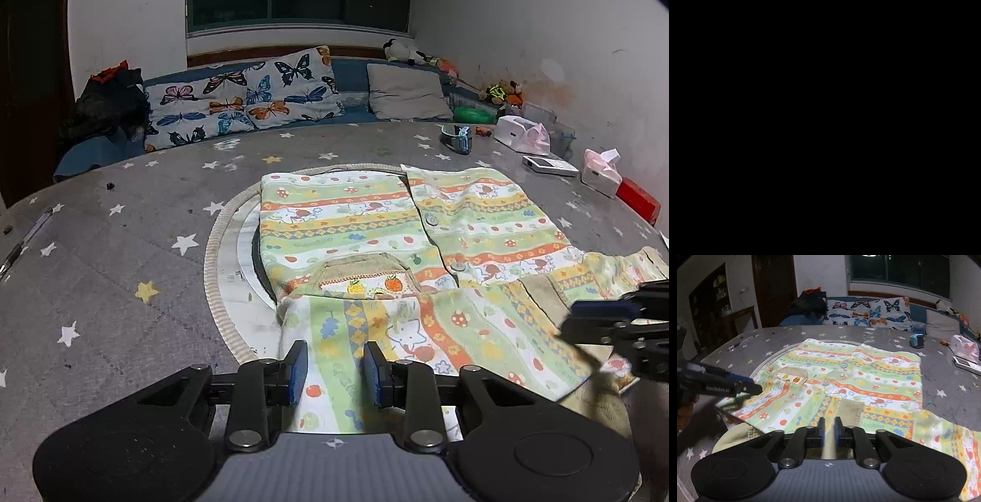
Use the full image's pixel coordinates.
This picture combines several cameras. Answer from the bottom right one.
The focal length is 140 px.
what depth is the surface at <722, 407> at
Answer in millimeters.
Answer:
Around 195 millimeters
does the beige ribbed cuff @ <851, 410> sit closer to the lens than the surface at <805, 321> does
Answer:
Yes
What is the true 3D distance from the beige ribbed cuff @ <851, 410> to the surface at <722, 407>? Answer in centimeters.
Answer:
Around 22 centimeters
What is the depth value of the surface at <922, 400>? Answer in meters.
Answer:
Around 0.20 meters
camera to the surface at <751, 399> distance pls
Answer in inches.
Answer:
Around 8 inches
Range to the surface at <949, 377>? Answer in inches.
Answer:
Around 10 inches
